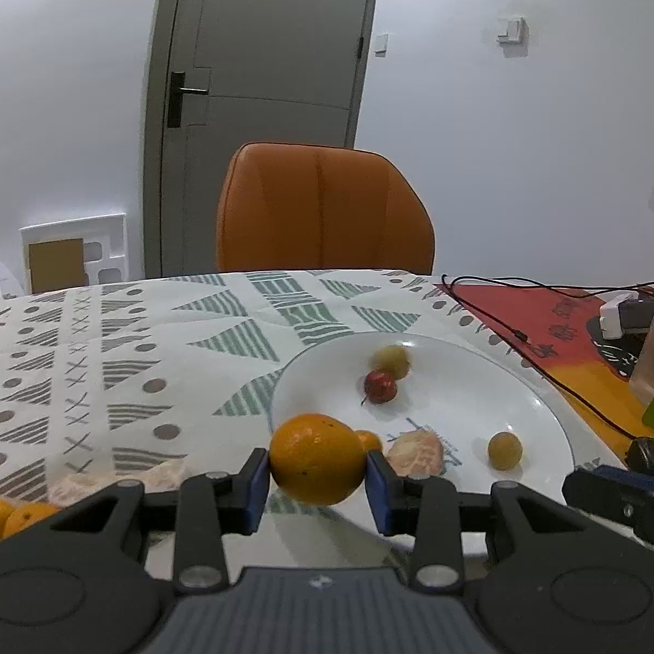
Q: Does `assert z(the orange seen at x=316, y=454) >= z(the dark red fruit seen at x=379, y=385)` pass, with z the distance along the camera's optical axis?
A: no
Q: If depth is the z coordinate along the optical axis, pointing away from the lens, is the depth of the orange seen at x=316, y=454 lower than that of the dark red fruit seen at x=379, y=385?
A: yes
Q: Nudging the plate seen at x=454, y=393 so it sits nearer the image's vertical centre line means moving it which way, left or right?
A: left
